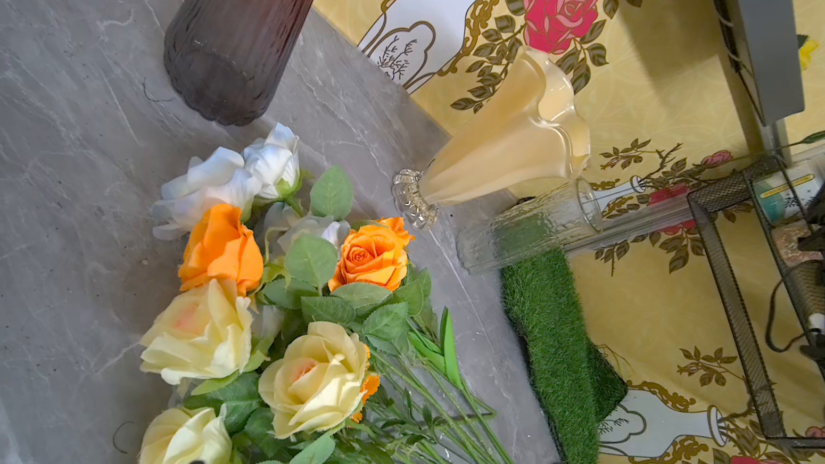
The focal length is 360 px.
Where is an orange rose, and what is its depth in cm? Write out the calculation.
Pixel: (221, 253)
Endpoints: (220, 279), (225, 204)
Apparent size = sqrt((225 - 220)^2 + (279 - 204)^2) = 75 px
Actual size: about 5.7 cm
Distance from the camera = focal length * actual size / apparent size = 360 * 5.7 / 75 = 27.4 cm
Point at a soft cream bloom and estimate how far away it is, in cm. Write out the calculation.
Pixel: (196, 341)
Endpoints: (189, 290), (202, 378)
Apparent size = sqrt((202 - 189)^2 + (378 - 290)^2) = 89 px
Actual size: about 5.6 cm
Distance from the camera = focal length * actual size / apparent size = 360 * 5.6 / 89 = 22.7 cm
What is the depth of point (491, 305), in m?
0.620
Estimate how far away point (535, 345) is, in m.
0.641
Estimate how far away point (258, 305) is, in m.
0.289
